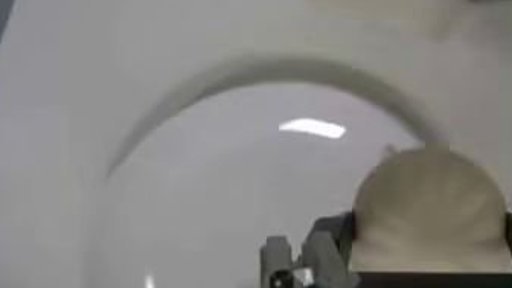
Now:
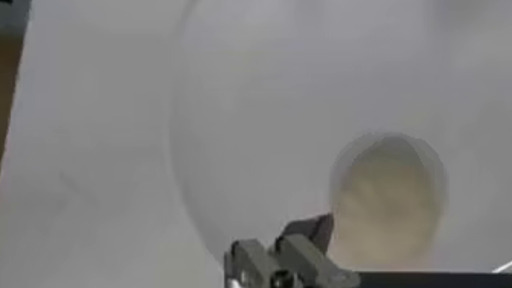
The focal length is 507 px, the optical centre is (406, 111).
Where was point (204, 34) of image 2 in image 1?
[125, 190]
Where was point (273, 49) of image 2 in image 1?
[185, 204]
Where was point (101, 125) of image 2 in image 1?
[17, 255]
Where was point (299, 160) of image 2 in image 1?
out of view
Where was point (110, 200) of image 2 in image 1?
out of view
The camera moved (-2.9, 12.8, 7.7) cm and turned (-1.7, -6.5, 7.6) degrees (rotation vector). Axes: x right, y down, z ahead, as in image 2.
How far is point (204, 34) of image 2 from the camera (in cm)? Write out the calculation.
Same point in image 1: (125, 190)
Lens distortion: small
With the camera's turn undone = (125, 190) rotated by (1.7, 6.5, -7.6) degrees = (208, 202)
Disparity in y = 202 - 34 = 168 px
Pixels from centre = 202 - 111 = 91 px
Depth = (focal length × move down - pixels from centre × move ahead) / disparity = (507 × 12.8 - 91 × 7.7) / 168 = (6489.6 - 700.7) / 168 = 5788.9 / 168 = 34.5 cm
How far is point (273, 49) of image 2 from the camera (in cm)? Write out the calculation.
Same point in image 1: (185, 204)
Lens distortion: small
With the camera's turn undone = (185, 204) rotated by (1.7, 6.5, -7.6) degrees = (264, 209)
Disparity in y = 209 - 49 = 160 px
Pixels from centre = 209 - 111 = 98 px
Depth = (focal length × move down - pixels from centre × move ahead) / disparity = (507 × 12.8 - 98 × 7.7) / 160 = (6489.6 - 754.6) / 160 = 5735 / 160 = 35.8 cm
